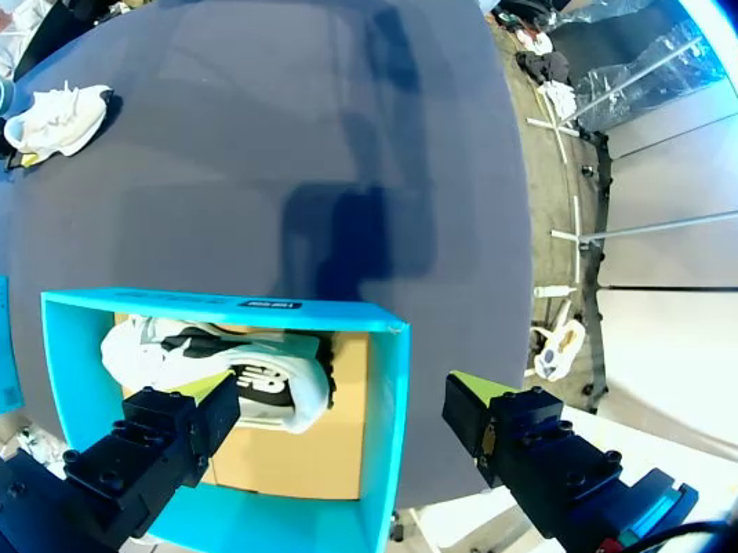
[INFO] range to point (502, 425) (metres): 0.065
[INFO] real distance point (338, 513) to point (560, 297) (metres): 1.391
[INFO] camera depth of point (122, 378) (metres): 0.235
[INFO] estimated depth of point (560, 297) (metres): 1.241
